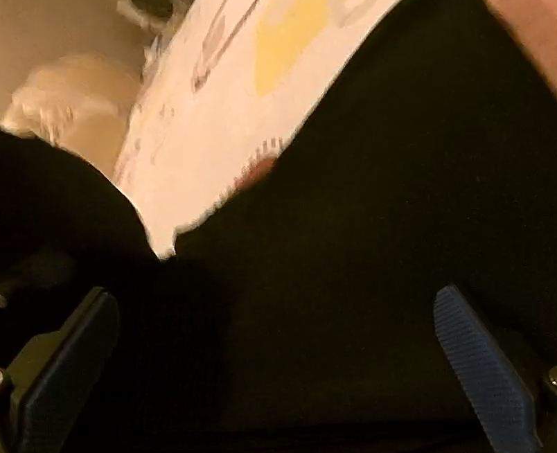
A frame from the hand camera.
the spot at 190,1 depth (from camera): 276.9 cm
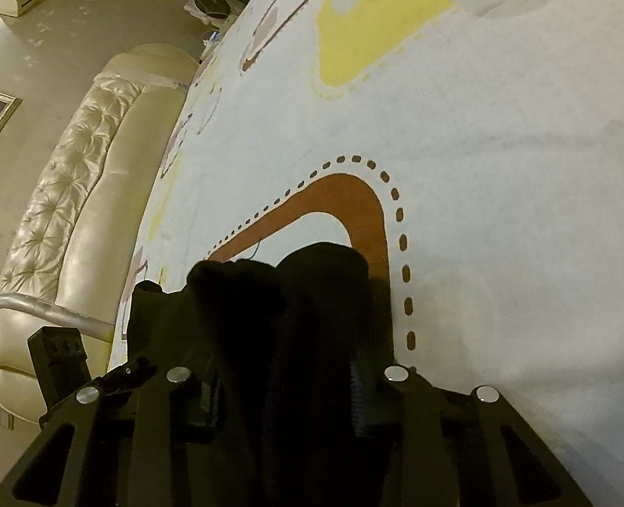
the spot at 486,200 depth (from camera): 9.0 cm
